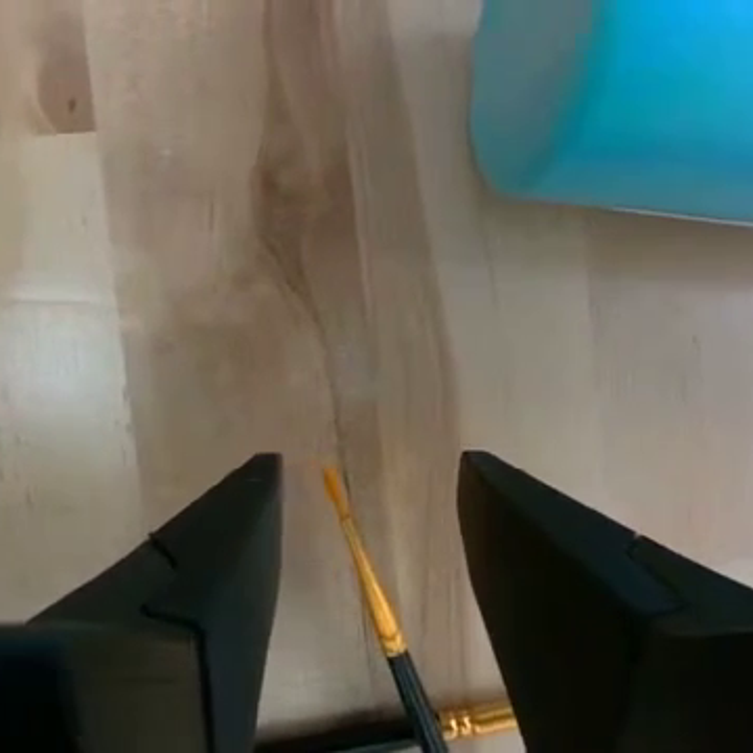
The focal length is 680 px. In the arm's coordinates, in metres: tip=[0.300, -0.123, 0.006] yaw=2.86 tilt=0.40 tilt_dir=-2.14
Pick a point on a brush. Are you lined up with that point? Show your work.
Brush: at (367, 576)
Spot straight below the gripper: (367, 474)
Offset right in the image ~ 0.000 m
Offset up in the image ~ -0.019 m
Image right, in the arm's axes = (cos(yaw), sin(yaw)) = (cos(2.86), sin(2.86)) = (-0.961, 0.278)
Image up, in the arm's axes = (-sin(yaw), cos(yaw)) = (-0.278, -0.961)
Move = offset right * image right + offset up * image up = 0.000 * (-0.961, 0.278) + (-0.019) * (-0.278, -0.961) = (0.005, 0.018) m
Target = tip + move = (0.300, -0.123) + (0.005, 0.018) = (0.305, -0.105) m
Distance to move = sqrt(0.005**2 + 0.018**2) = 0.019 m
Lined up (within 0.02 m)? 0.019 < 0.02, so yes
